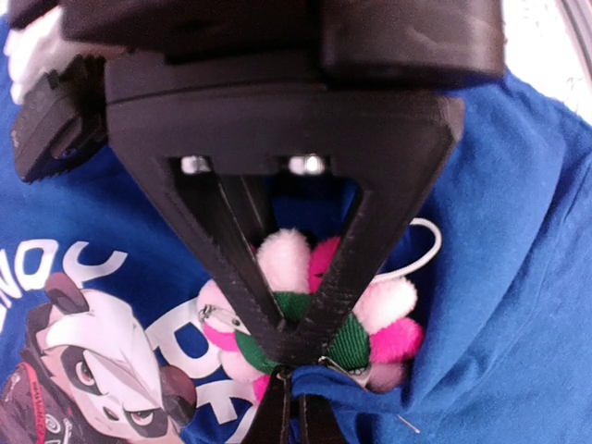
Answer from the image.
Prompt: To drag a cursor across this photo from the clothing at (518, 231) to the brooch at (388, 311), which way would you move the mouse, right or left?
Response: Left

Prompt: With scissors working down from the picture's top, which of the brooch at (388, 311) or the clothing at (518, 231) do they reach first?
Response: The clothing

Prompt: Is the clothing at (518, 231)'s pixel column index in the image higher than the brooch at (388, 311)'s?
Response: Yes

